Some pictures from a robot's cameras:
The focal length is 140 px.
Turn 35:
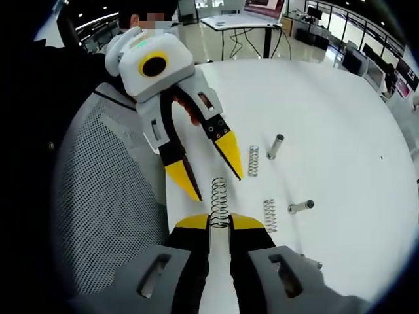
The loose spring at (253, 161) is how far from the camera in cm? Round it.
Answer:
23 cm.
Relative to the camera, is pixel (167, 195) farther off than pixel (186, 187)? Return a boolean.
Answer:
True
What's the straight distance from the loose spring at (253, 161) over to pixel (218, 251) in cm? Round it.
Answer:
16 cm.
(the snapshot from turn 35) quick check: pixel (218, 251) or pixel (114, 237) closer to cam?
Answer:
Pixel (114, 237).
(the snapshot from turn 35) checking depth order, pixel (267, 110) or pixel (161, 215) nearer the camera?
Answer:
Pixel (161, 215).
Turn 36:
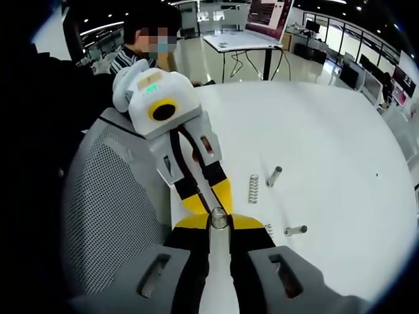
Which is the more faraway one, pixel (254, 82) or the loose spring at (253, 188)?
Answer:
Pixel (254, 82).
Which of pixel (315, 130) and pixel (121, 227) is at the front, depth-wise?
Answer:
Pixel (121, 227).
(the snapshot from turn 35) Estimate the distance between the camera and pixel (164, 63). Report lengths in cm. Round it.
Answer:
10 cm.
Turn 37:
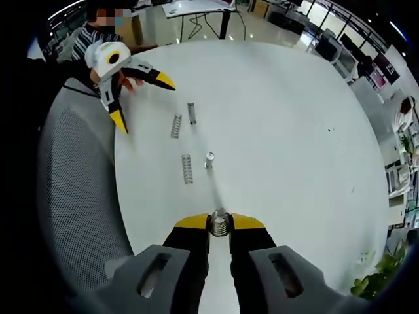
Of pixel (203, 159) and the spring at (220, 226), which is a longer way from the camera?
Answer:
Pixel (203, 159).
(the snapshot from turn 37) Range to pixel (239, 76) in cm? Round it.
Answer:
35 cm.
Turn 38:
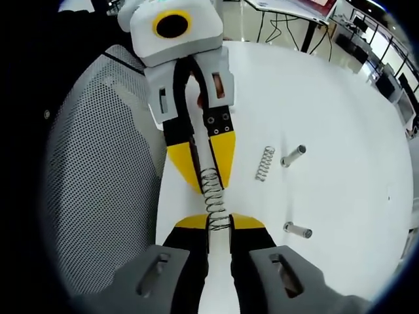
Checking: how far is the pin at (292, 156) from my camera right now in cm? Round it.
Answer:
16 cm.
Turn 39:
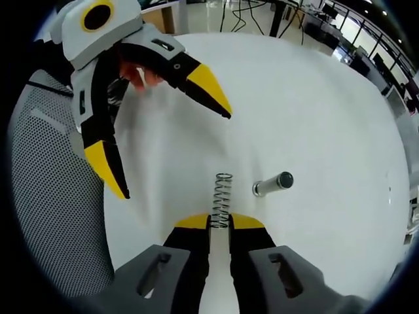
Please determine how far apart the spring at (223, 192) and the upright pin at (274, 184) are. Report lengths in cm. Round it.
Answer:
6 cm.
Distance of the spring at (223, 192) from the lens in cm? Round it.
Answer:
13 cm.
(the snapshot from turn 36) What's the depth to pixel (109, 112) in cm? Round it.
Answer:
17 cm.
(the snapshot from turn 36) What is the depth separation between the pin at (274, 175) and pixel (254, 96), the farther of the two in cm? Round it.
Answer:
21 cm.
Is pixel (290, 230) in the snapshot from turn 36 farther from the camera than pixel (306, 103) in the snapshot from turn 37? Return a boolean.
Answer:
False
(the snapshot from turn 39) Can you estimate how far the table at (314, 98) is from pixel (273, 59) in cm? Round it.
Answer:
12 cm.
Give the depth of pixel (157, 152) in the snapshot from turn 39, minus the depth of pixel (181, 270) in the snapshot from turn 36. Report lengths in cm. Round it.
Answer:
11 cm.
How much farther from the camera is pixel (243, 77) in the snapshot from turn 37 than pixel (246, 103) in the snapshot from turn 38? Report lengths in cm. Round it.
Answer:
11 cm.
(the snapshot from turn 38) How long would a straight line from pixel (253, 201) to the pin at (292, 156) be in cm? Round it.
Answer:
8 cm.
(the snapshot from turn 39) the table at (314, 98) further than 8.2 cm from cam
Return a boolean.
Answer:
True
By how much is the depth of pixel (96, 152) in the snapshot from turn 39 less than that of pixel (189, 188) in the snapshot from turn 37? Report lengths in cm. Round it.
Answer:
17 cm.
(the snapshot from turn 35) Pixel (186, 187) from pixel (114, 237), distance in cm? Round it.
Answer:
13 cm.
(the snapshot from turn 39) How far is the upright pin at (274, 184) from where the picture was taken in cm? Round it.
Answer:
9 cm.
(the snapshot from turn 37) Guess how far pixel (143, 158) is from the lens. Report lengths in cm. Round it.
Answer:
25 cm.
